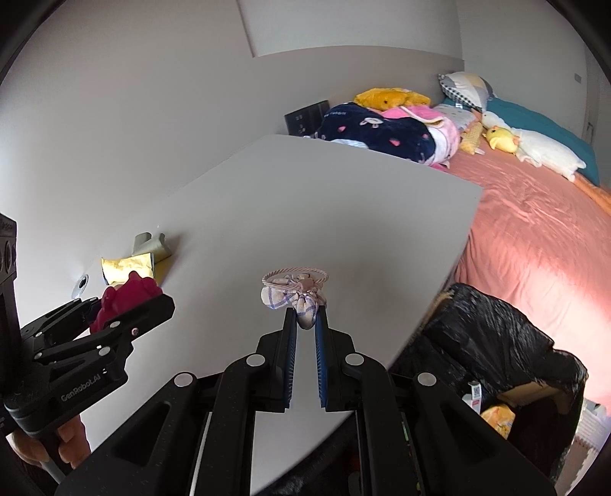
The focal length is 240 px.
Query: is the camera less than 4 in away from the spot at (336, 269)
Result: No
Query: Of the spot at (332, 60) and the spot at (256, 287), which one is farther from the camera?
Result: spot at (332, 60)
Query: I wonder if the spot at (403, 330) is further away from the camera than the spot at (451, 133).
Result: No
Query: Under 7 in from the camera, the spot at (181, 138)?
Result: No
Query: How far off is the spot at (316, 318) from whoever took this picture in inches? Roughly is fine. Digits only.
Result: 4
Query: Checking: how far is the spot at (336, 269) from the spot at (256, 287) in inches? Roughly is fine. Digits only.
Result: 3
